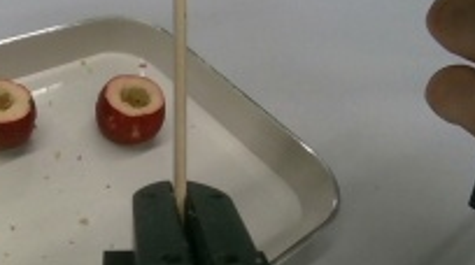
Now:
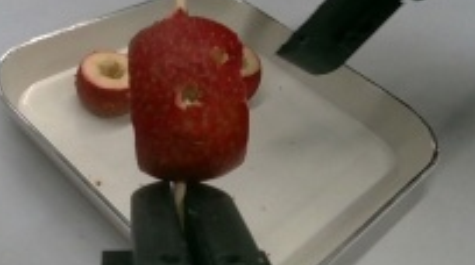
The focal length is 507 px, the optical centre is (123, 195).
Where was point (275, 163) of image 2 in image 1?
hidden
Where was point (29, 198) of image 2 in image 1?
out of view
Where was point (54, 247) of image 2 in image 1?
out of view
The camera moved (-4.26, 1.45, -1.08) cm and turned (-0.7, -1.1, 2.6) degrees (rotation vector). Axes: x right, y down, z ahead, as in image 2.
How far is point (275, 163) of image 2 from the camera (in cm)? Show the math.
Same point in image 1: hidden, so can't triangulate
Estimated depth ≈ 21.4 cm
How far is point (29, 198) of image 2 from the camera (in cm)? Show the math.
Same point in image 1: out of view, so can't triangulate
Estimated depth ≈ 18.9 cm
